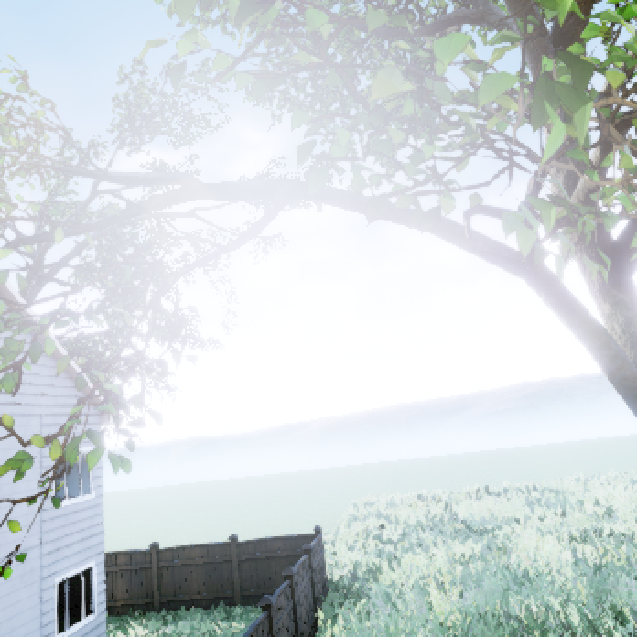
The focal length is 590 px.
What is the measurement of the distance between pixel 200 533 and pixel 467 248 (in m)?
34.9

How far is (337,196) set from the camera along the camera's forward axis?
6155 mm

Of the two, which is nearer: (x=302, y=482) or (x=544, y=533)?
(x=544, y=533)

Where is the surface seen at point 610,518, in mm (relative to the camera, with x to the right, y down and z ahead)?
(12092, 8177, 26099)

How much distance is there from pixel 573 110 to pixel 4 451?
14.6m

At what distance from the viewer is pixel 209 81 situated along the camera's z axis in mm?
1918

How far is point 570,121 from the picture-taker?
3.62 m

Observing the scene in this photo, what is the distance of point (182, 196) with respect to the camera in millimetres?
6121

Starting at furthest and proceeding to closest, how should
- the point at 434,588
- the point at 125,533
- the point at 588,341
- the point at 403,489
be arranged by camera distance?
the point at 403,489, the point at 125,533, the point at 434,588, the point at 588,341

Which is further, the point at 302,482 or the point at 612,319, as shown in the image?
the point at 302,482

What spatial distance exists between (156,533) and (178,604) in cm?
2104

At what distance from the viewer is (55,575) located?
48.2 ft

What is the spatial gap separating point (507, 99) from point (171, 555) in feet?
66.0

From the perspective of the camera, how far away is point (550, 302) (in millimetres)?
6119

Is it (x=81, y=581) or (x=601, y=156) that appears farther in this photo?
(x=81, y=581)

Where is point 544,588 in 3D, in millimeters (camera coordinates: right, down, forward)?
(5800, 6881, 16309)

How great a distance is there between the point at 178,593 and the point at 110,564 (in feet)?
8.28

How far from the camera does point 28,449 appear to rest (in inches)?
555

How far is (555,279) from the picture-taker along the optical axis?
237 inches

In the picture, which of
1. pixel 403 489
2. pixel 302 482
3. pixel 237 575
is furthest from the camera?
pixel 302 482

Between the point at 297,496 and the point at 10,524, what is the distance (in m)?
47.6

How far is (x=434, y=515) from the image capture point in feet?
95.8

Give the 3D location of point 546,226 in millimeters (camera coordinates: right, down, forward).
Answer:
(610, -257, 1594)
